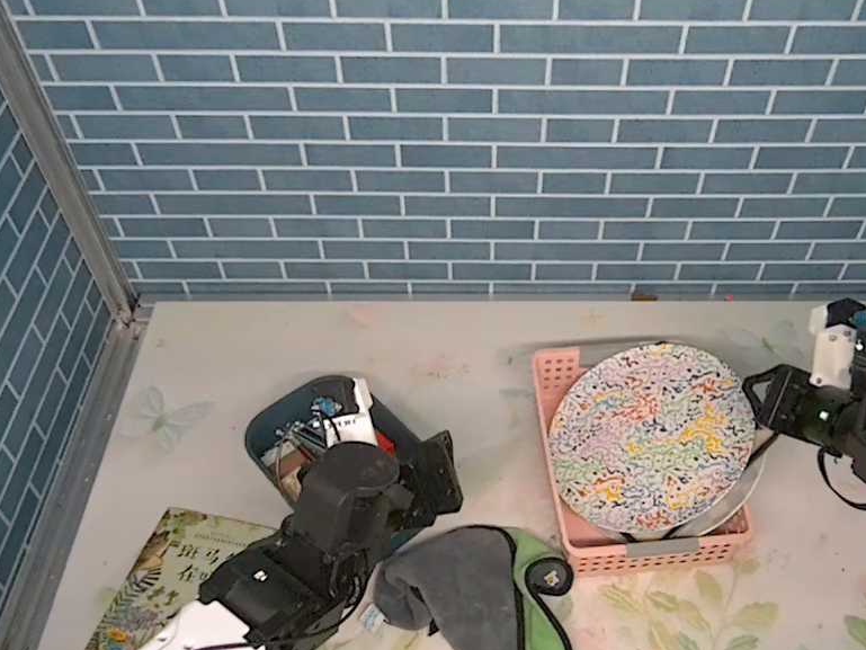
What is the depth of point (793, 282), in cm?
125.9
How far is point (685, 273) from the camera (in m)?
1.24
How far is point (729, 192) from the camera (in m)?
1.12
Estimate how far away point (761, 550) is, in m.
0.97
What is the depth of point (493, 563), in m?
0.93
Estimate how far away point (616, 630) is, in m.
0.92
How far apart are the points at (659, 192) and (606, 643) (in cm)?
59.2
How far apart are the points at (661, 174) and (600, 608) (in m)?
0.56
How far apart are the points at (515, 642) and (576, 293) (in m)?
0.57
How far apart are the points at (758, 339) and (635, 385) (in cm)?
26.4
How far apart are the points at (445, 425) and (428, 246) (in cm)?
27.2
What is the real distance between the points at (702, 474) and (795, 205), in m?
0.43
